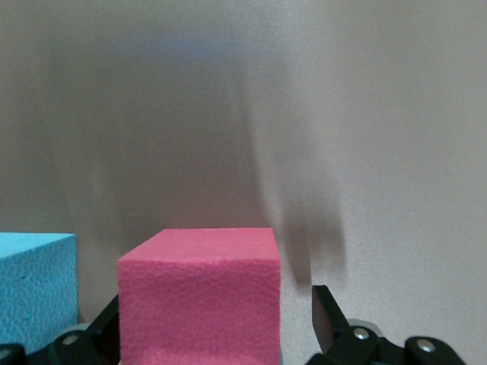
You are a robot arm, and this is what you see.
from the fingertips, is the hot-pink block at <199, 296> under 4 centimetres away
No.
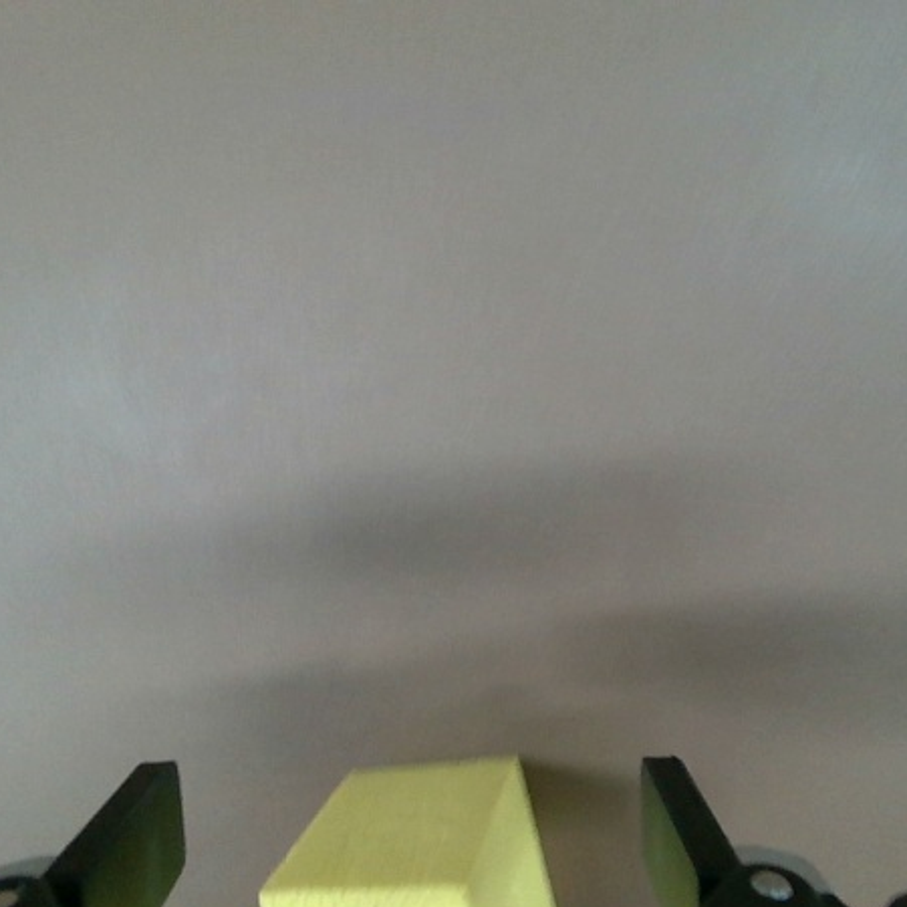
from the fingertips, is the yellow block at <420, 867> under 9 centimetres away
Yes.
